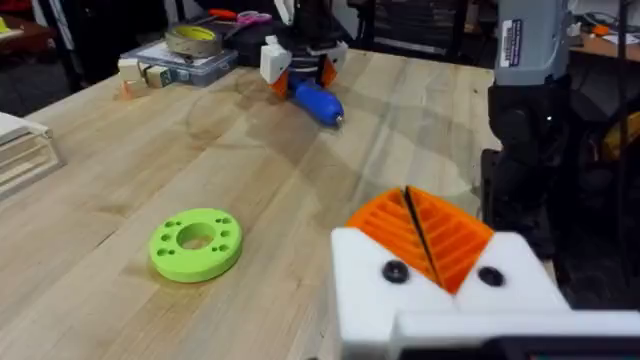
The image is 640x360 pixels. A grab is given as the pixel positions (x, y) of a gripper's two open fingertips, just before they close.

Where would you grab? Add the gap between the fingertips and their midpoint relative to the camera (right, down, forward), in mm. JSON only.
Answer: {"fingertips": [[193, 247], [253, 268]], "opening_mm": 68, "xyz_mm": [-94, 74, 362]}

